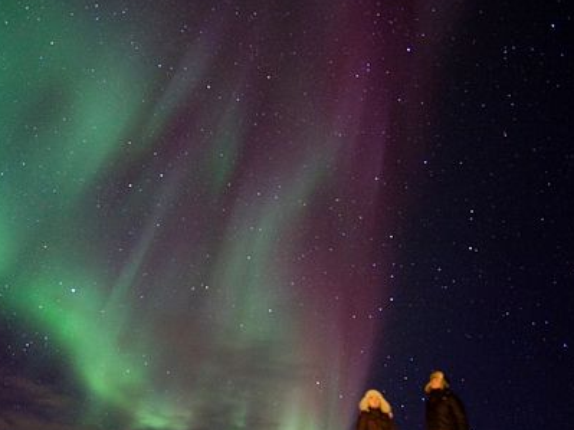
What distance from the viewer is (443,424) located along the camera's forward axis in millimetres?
7979

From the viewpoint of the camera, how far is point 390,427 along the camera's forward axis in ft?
27.7

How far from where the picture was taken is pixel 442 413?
8033 millimetres

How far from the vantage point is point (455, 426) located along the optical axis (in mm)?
7957
